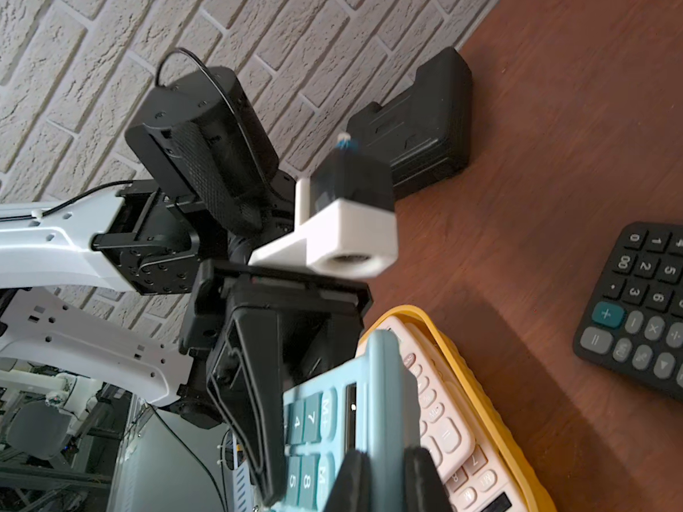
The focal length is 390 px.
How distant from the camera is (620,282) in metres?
0.281

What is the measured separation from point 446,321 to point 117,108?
1.916 feet

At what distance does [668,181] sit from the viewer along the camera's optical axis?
11.69 inches

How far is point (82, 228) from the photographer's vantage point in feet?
1.089

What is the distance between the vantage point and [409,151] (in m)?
0.515

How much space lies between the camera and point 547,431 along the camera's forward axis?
295mm

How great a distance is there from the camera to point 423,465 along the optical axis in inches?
3.16

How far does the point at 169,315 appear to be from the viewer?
86.4 centimetres

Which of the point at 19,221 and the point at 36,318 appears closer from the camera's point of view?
the point at 19,221

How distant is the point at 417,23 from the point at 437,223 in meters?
0.406

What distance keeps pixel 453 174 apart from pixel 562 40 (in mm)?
210

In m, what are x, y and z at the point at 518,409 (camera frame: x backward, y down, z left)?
(-0.319, 0.125, -0.156)

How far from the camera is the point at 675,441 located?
23.0 centimetres

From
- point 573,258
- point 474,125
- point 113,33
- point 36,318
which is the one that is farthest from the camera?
point 113,33

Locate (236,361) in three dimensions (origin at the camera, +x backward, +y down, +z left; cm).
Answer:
(-20.6, 5.0, 5.2)

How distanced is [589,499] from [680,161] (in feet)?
0.878

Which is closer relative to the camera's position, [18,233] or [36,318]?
[18,233]

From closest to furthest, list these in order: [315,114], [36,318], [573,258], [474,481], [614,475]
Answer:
1. [614,475]
2. [474,481]
3. [573,258]
4. [36,318]
5. [315,114]

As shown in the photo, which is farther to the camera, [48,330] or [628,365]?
[48,330]

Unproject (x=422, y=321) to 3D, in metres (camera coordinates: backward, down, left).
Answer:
(-0.378, 0.060, -0.083)

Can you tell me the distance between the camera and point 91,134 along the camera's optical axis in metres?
0.655

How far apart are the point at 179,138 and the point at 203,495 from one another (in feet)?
2.046

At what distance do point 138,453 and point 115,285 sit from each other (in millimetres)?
796
